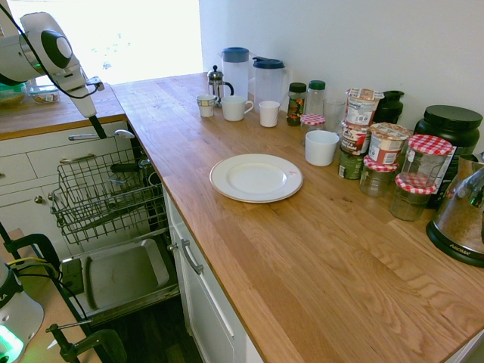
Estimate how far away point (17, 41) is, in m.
0.67
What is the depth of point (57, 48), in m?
0.69
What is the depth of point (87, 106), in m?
0.80
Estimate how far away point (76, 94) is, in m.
0.78
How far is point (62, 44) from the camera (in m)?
0.72
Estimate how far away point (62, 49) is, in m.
0.71
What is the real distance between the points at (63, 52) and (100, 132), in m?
0.27
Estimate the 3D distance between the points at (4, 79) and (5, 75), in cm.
1.2
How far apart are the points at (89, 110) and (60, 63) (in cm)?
13.4
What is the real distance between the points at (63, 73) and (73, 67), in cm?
3.1
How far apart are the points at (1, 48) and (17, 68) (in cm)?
4.8
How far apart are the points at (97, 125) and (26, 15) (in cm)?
31.4
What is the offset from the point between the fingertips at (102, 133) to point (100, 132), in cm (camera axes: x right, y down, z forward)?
0.2, 0.0, -1.4
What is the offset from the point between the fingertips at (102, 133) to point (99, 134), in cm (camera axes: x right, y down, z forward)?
-0.3, 0.5, -1.3
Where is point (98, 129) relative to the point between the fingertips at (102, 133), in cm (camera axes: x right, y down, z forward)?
-0.1, -0.8, -2.3
